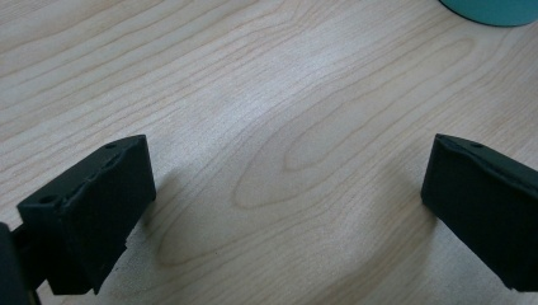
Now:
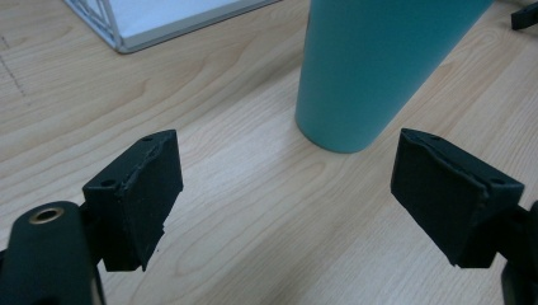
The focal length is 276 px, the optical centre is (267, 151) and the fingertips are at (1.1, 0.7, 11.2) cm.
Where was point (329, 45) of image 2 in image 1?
out of view
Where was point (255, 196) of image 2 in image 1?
[380, 78]
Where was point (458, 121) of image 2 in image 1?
out of view
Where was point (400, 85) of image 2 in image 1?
out of view
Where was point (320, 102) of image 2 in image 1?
out of view
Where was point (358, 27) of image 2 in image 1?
out of view
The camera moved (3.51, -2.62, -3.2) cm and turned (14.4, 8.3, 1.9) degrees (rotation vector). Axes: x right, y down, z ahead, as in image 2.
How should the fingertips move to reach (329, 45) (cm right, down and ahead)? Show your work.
Same point in image 1: out of view, so can't triangulate
Depth ≈ 13.2 cm
Right of the camera = (x - centre x) × depth / focal length = (329 - 267) × 13.2 / 276 = 3.0 cm
Down from the camera = (y - centre y) × depth / focal length = (45 - 151) × 13.2 / 276 = -5.1 cm
Offset = (right, down, depth) - fingertips = (3.0, -5.1, 13.2) - (1.1, 0.7, 11.2) = (1.9, -5.8, 2.0) cm
Would closing now pinch that exact spot? no
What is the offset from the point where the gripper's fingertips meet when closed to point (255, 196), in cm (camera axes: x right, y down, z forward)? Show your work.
Same point in image 1: (380, 78)
Lens distortion: small
Without the rotation = (380, 78) rotated by (-14.4, -8.3, -1.9) degrees = (331, 148)
Disparity in x = 331 - 255 = 76 px
Pixels from centre = 331 - 267 = 64 px
Depth = (focal length × move right - pixels from centre × move ahead) / disparity = (276 × 3.51 - 64 × (-3.2)) / 76 = (968.76 - (-204.8)) / 76 = 1173.56 / 76 = 15.4 cm
Right of the camera = (x - centre x) × depth / focal length = (255 - 267) × 15.4 / 276 = -0.7 cm
Down from the camera = (y - centre y) × depth / focal length = (196 - 151) × 15.4 / 276 = 2.5 cm
Offset = (right, down, depth) - fingertips = (-0.7, 2.5, 15.4) - (1.1, 0.7, 11.2) = (-1.8, 1.8, 4.2) cm
Would closing now pinch that exact spot? no
